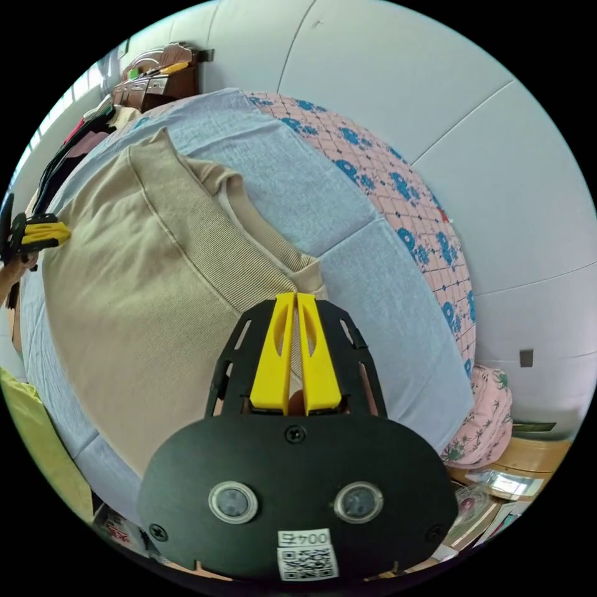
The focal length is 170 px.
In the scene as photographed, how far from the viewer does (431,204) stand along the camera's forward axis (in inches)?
12.66

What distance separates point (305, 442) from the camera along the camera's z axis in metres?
0.043

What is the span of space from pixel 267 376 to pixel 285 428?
0.025 m

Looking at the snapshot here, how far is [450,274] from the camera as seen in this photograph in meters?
0.290

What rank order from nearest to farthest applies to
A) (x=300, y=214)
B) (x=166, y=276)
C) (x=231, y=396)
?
(x=231, y=396) → (x=166, y=276) → (x=300, y=214)

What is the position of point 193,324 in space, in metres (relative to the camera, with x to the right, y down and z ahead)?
(-0.104, 0.021, 0.153)

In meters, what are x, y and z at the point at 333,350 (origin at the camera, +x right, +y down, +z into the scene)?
(0.016, 0.022, 0.079)

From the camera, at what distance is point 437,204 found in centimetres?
33.6

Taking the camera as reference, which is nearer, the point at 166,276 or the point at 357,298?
the point at 166,276

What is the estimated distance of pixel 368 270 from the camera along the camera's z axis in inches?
8.79

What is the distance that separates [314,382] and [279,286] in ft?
0.390

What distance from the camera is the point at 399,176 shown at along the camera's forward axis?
0.986ft

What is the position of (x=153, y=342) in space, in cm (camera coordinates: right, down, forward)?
(-15.1, 4.0, 14.0)

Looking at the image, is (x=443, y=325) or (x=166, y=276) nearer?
(x=166, y=276)

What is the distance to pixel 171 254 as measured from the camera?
0.470 ft

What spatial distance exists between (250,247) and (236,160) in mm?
162

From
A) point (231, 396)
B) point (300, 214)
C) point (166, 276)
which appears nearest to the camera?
point (231, 396)

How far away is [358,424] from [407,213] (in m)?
0.377

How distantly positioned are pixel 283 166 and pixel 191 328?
254mm

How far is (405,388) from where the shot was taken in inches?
8.61

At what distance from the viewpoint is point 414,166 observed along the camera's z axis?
330 mm

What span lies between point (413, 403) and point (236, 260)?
1.095ft

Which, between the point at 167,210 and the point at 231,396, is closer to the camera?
the point at 231,396
